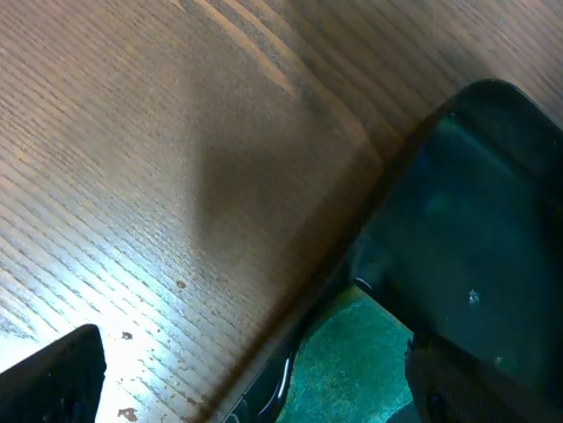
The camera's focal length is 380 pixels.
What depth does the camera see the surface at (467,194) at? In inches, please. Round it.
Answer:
9 in
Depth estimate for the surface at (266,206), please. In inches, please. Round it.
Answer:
8 in
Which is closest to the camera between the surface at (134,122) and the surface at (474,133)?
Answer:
the surface at (134,122)
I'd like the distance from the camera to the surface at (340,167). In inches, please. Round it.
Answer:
8 in
